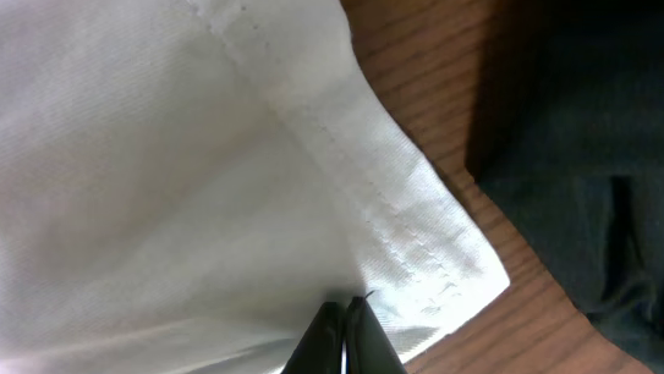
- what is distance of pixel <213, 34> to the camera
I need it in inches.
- Around 3.0 in.
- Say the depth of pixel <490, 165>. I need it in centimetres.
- About 9.3 cm.
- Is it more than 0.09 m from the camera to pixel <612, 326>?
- Yes
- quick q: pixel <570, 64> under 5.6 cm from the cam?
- No
